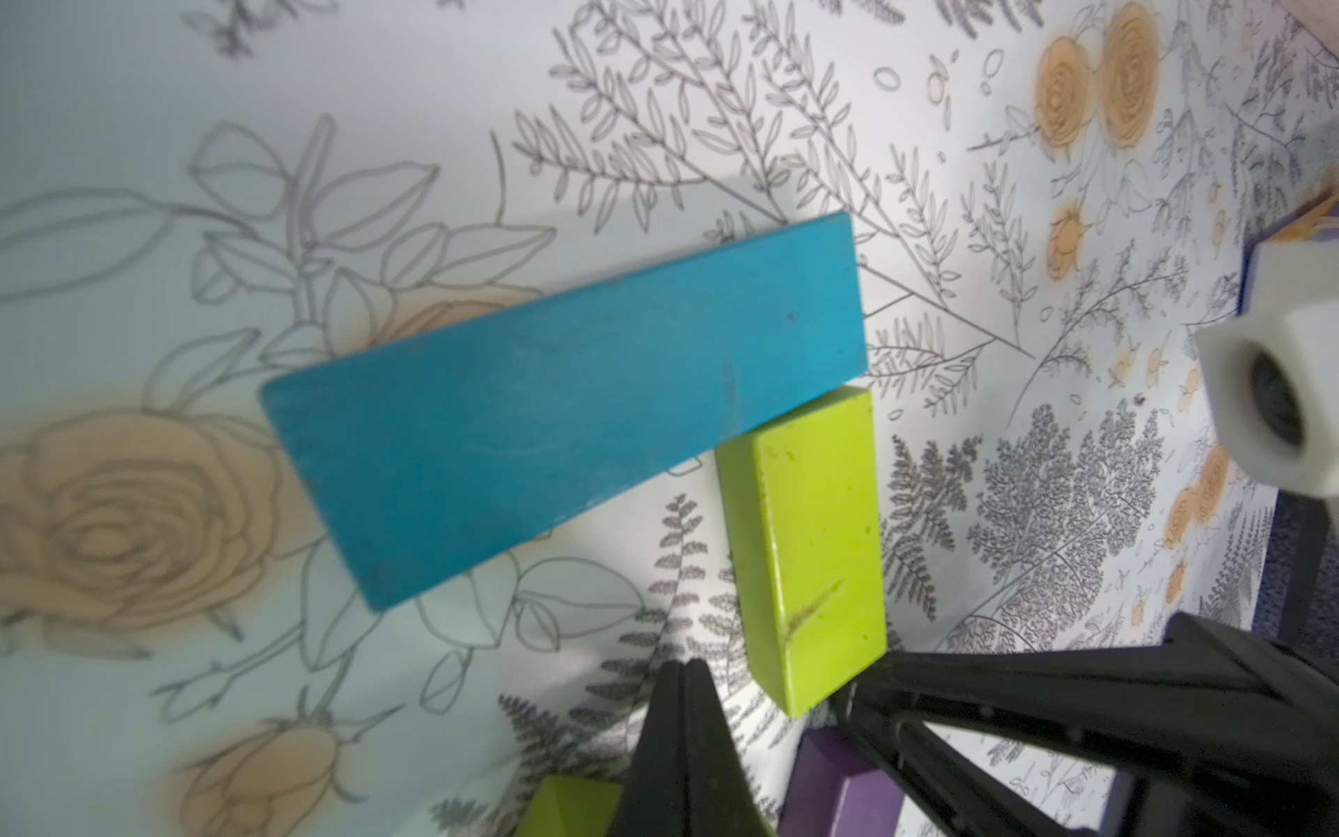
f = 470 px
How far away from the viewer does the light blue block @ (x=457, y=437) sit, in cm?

5.9 cm

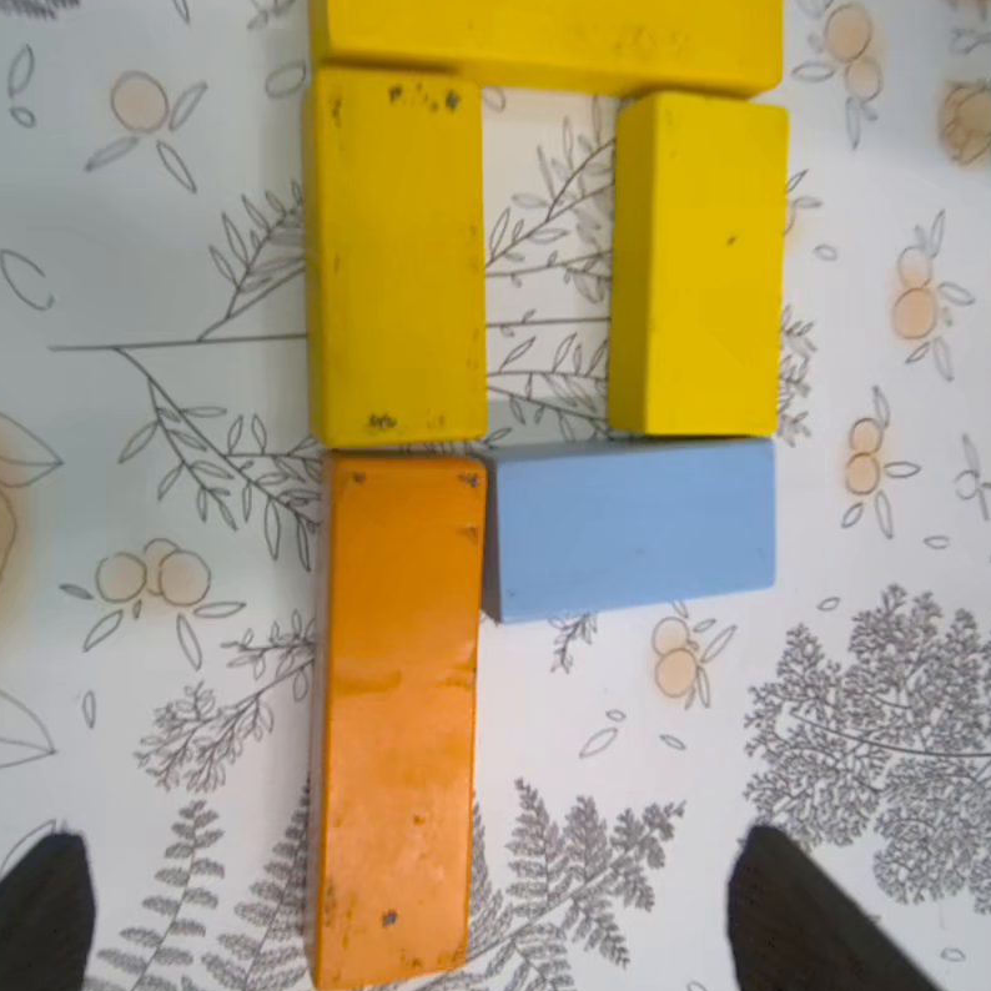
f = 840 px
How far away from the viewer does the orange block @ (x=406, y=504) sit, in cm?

14.6 cm

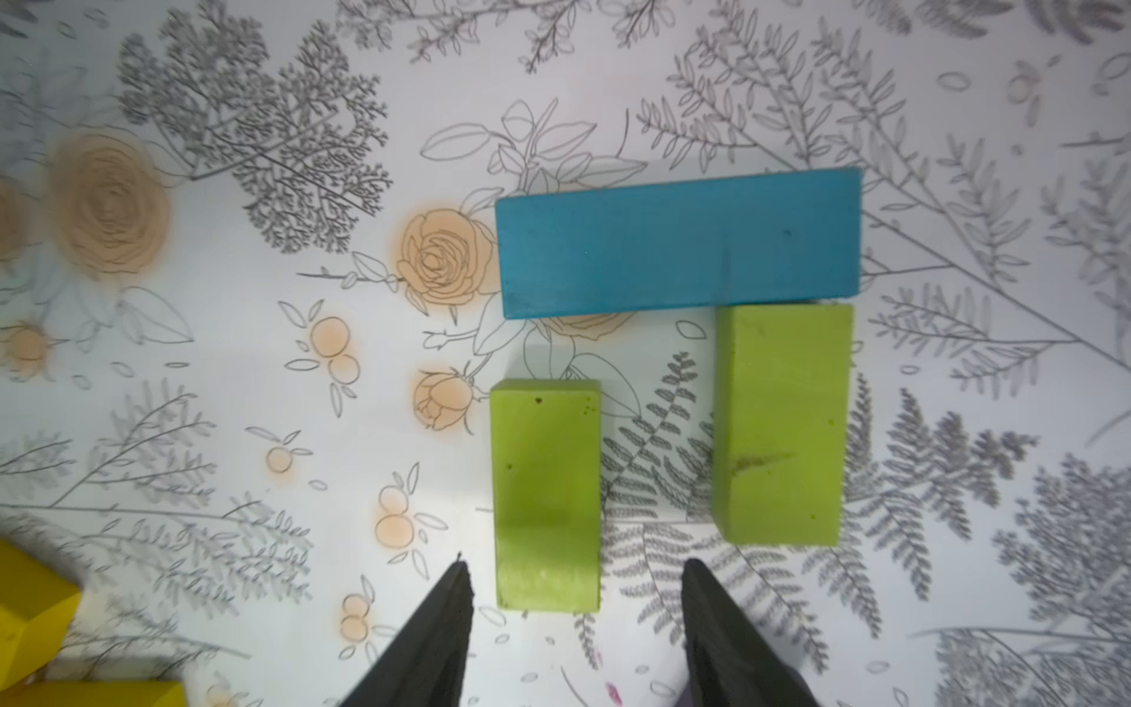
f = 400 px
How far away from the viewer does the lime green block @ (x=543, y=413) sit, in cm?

10.4 cm

